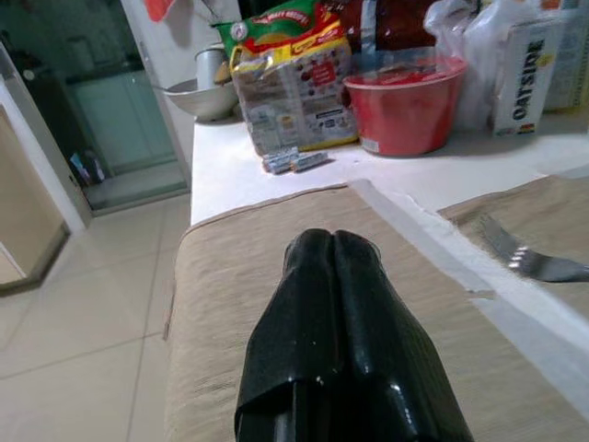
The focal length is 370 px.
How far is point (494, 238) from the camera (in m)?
0.28
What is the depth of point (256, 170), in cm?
46.9
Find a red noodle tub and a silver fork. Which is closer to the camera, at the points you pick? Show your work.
Red noodle tub: at (403, 108), depth ≈ 39.8 cm
Silver fork: at (537, 266), depth ≈ 24.5 cm
Compare the depths: 24.5 < 39.8
Answer: silver fork
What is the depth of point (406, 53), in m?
0.48
